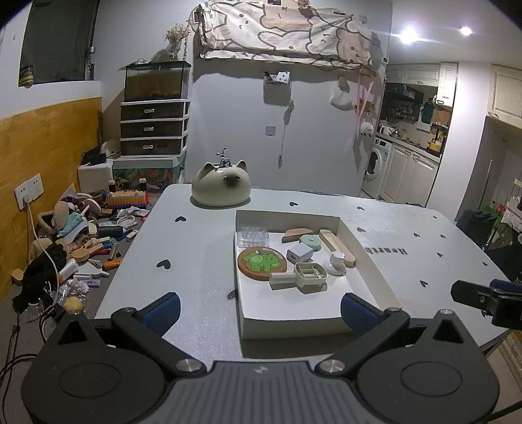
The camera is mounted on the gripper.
**Question:** Find the mint-green round disc in the camera frame (x right, y down, z forward) and report its coordinates in m.
**Answer:** (0.112, 0.008, 0.537)

**Question:** What are the camera-frame x, y, z coordinates of the green frog design, in m? The axes are x right, y down, z forward.
**Answer:** (0.004, 0.047, 0.461)

